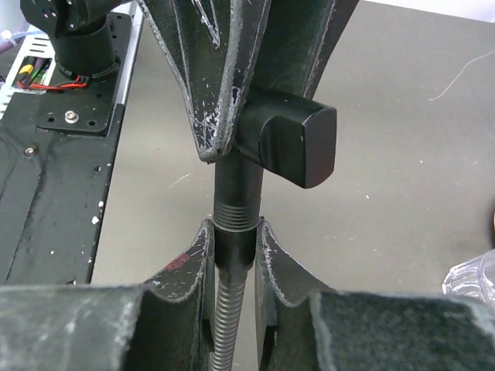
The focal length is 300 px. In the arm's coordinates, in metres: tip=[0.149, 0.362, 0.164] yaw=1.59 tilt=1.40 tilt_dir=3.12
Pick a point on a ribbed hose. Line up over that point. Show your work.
Ribbed hose: pixel (230, 289)
Going straight down, the gripper lands at: (239, 229)
Error right in the image ≈ -0.004 m
Error up in the image ≈ -0.028 m
Image right, in the arm's axes = (cos(yaw), sin(yaw)) = (cos(1.59), sin(1.59)) = (-0.019, 1.000)
Image up, in the arm's axes = (-sin(yaw), cos(yaw)) = (-1.000, -0.019)
Move = error right × image right + error up × image up = -0.004 × (-0.019, 1.000) + (-0.028) × (-1.000, -0.019) = (0.028, -0.003) m
Goal = tip + move = (0.149, 0.362) + (0.028, -0.003) = (0.177, 0.359) m
Length of the move = √(0.028² + (-0.003)²) = 0.028 m
Lined up before the move (within 0.02 m)? 0.028 ≥ 0.02, so no
